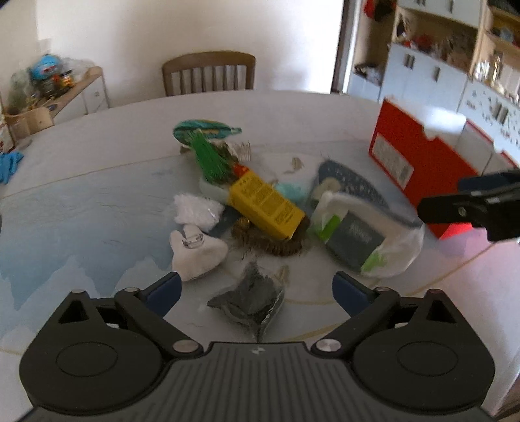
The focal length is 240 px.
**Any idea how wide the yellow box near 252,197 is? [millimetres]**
about 39 mm

